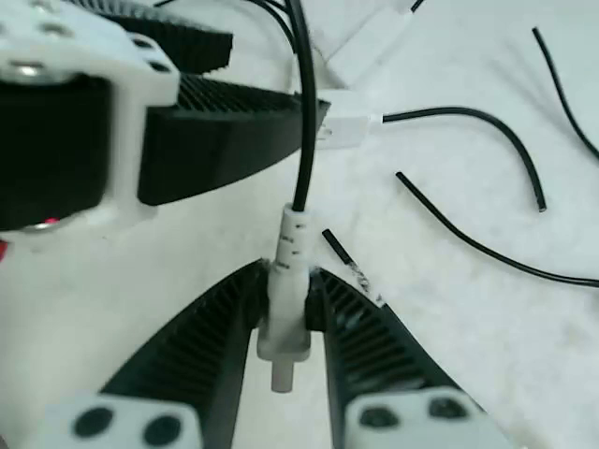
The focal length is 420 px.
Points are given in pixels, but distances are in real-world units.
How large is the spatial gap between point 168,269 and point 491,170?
0.652ft

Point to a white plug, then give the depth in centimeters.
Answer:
[283, 327], 12.6 centimeters

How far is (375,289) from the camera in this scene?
8.95 inches

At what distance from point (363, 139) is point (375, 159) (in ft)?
0.05

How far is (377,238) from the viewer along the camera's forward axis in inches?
9.51

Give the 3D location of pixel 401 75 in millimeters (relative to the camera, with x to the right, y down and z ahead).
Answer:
(76, -101, 301)

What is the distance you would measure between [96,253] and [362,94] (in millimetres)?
201

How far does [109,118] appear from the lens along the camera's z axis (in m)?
0.09

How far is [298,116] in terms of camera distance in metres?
0.12

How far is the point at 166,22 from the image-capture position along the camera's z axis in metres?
0.13

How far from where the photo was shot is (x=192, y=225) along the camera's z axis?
255 mm

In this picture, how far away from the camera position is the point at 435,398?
0.257ft

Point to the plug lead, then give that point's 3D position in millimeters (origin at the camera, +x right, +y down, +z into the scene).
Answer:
(308, 112), at (4, -28, 112)

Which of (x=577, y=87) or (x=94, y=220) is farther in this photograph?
(x=577, y=87)

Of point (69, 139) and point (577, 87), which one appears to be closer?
point (69, 139)

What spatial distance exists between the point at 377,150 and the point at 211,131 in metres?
0.19

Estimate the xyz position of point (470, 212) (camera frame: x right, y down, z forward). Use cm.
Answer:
(10.1, -0.3, 24.5)

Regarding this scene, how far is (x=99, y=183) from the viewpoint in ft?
0.30

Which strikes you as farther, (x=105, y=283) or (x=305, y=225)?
(x=105, y=283)
